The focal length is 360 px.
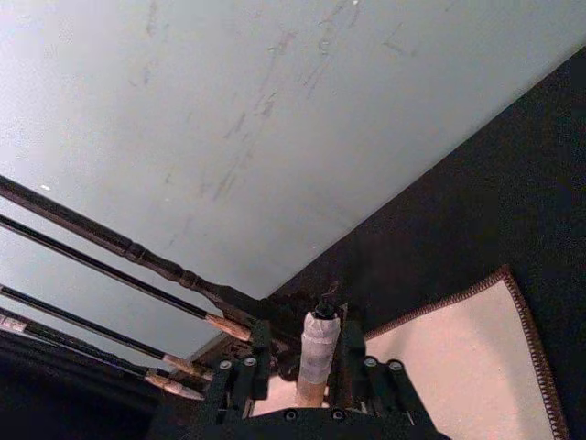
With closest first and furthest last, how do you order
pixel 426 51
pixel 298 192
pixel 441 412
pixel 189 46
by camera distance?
1. pixel 441 412
2. pixel 426 51
3. pixel 189 46
4. pixel 298 192

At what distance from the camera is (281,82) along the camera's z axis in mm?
328

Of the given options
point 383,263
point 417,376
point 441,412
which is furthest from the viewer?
point 383,263

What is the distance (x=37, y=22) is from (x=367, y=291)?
0.392 meters

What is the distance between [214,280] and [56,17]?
1.329ft

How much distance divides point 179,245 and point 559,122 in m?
0.471

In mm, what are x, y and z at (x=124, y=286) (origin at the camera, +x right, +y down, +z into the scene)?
(-311, 123, 669)

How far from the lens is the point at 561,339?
0.592ft

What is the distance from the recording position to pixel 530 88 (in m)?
0.292

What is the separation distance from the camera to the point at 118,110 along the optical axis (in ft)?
1.241

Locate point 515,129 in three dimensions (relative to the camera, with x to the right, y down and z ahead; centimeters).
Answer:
(17.5, -7.1, 28.0)

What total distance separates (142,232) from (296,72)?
34.4cm

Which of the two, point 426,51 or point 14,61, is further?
point 14,61

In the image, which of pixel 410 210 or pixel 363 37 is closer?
pixel 363 37

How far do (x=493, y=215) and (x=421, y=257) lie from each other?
0.068 metres

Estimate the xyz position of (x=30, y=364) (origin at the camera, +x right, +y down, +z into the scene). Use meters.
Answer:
(-0.684, 0.378, 0.939)

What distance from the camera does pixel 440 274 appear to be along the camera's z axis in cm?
27.6

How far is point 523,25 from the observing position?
26.5 cm

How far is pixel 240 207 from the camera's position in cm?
45.8

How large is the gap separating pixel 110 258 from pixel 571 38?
64.6 cm

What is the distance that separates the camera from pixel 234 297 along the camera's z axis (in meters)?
0.269

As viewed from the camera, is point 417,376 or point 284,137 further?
point 284,137

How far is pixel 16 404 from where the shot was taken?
89.6 cm
